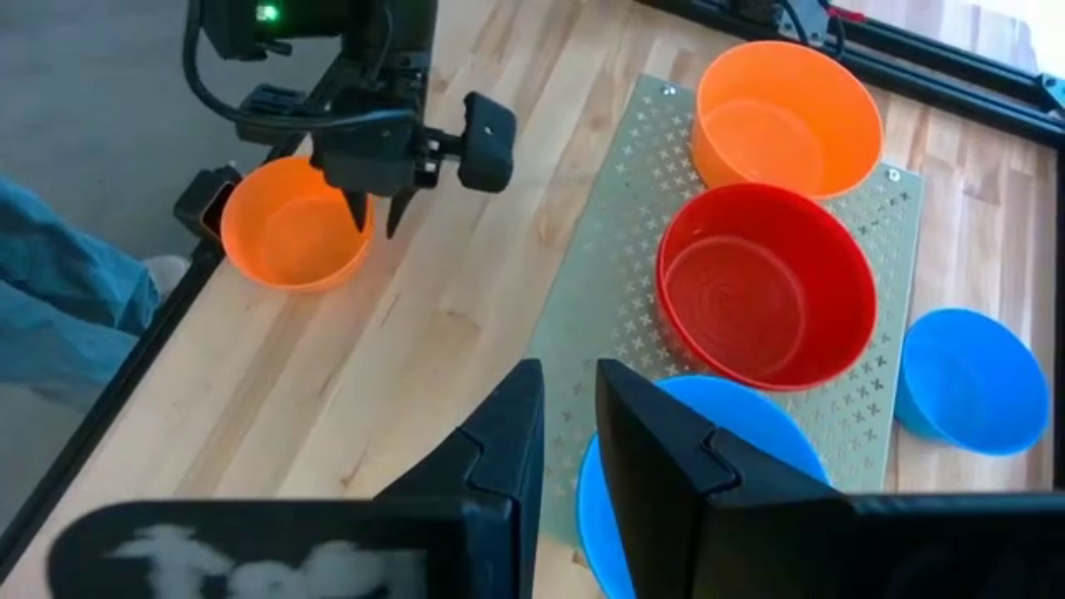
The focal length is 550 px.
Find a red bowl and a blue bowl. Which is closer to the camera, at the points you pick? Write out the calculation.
Red bowl: at (762, 277), depth ≈ 33.4 cm
Blue bowl: at (974, 393), depth ≈ 46.7 cm
Comparison: 33.4 < 46.7
Answer: red bowl
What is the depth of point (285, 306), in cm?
45.3
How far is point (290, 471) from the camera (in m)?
0.408
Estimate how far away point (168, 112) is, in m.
1.447
